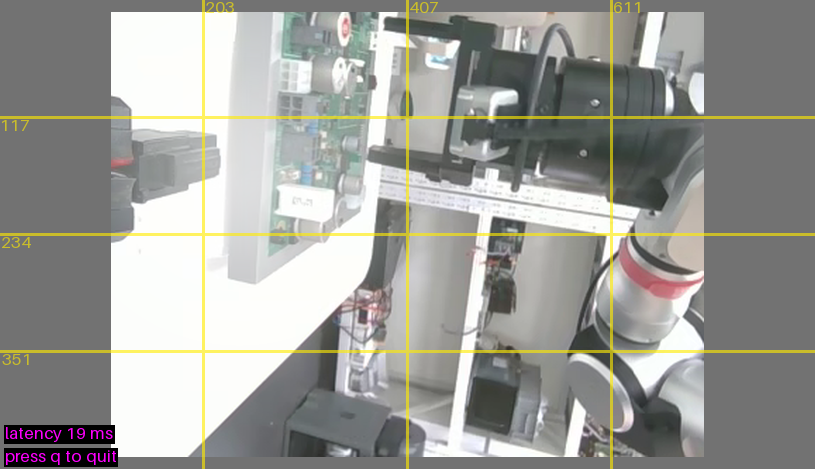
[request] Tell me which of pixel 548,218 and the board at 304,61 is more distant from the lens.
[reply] Out of pixel 548,218 and the board at 304,61, the one further from the camera is pixel 548,218.
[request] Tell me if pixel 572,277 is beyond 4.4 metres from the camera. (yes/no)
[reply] No
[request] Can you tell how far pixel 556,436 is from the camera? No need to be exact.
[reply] Seen from the camera, pixel 556,436 lies at a depth of 3.0 metres.
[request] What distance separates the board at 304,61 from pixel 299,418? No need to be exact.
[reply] The actual distance between the board at 304,61 and pixel 299,418 is close to 2.7 metres.
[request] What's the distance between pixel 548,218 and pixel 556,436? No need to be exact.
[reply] In the real scene, pixel 548,218 and pixel 556,436 are separated by 1.3 metres, point to point.
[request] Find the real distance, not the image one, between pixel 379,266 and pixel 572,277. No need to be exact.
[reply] The vector from pixel 379,266 to pixel 572,277 has a length of 1.0 metres.
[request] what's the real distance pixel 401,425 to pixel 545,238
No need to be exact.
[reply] Between pixel 401,425 and pixel 545,238, the distance is 1.2 metres.
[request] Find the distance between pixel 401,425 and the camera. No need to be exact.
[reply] Looking through the camera, pixel 401,425 is about 2.8 metres away.
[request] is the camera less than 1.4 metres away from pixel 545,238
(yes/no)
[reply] No
